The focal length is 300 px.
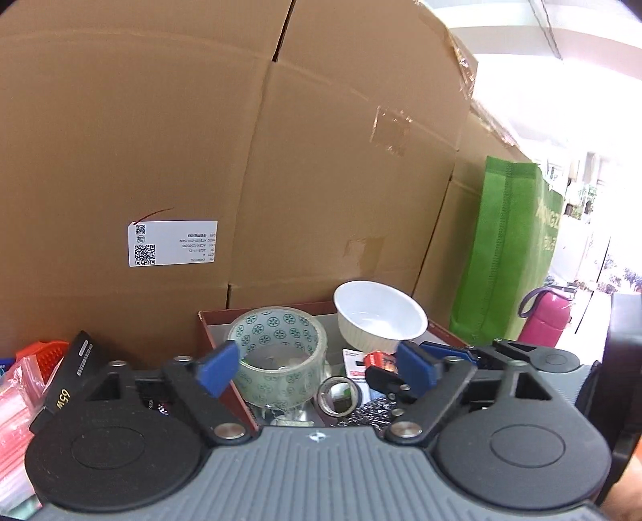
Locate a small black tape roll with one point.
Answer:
(337, 395)

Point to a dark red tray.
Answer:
(209,320)

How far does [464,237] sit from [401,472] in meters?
0.570

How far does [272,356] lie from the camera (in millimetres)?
316

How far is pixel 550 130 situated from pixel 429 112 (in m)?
2.267

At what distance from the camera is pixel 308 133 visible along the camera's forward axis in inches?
10.47

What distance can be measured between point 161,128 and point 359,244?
0.268 metres

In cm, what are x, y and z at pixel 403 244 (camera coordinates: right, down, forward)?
(13.0, -4.1, 43.6)

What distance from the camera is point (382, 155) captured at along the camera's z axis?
332mm

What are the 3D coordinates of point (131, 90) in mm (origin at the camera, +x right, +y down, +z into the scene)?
(-141, -138, 163)

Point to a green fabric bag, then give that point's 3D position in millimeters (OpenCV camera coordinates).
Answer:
(505, 249), at (311, -37, 421)

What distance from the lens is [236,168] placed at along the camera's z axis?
9.59 inches

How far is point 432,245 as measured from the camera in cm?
48.7

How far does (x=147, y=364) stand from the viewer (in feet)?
0.879

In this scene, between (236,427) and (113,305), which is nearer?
(236,427)

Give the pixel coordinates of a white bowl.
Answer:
(377,316)

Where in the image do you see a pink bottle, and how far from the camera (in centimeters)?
(546,316), 32.0 centimeters

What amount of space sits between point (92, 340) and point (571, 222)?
210.0cm

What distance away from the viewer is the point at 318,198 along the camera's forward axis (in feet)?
1.009

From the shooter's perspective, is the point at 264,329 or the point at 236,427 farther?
the point at 264,329

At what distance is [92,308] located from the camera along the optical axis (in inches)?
8.38

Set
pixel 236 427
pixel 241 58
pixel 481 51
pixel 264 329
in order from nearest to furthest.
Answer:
pixel 236 427, pixel 241 58, pixel 264 329, pixel 481 51
